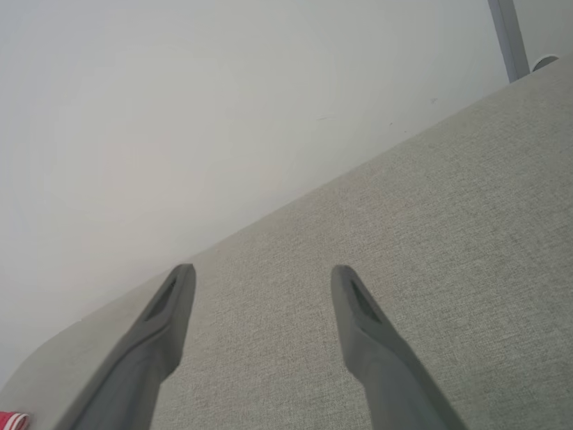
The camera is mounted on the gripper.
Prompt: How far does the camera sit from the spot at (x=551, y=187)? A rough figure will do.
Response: 0.23 m

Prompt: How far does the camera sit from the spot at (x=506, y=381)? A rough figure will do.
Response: 0.17 m

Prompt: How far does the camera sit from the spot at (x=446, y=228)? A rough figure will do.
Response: 0.25 m

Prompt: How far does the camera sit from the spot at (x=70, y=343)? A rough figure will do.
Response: 0.49 m

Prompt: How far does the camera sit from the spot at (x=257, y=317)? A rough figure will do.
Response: 0.29 m

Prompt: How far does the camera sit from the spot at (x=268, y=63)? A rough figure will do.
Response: 0.48 m

